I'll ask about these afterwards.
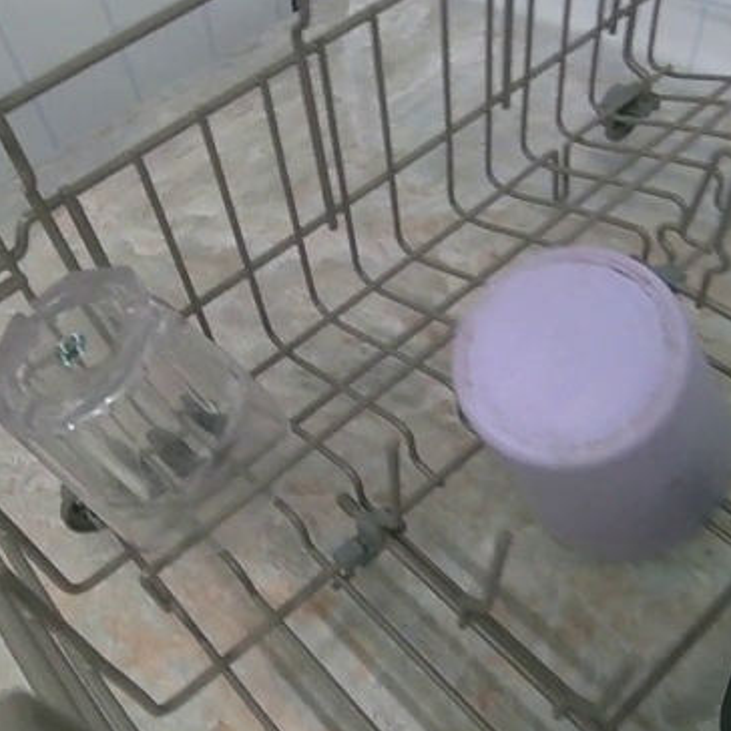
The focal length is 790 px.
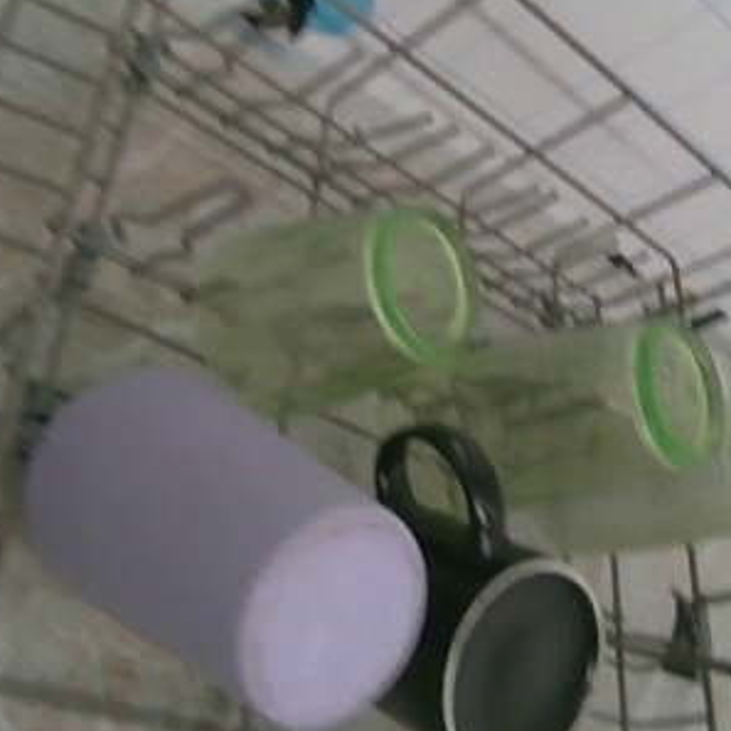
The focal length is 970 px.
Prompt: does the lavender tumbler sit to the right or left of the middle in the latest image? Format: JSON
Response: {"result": "left"}

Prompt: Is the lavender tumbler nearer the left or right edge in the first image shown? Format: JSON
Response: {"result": "right"}

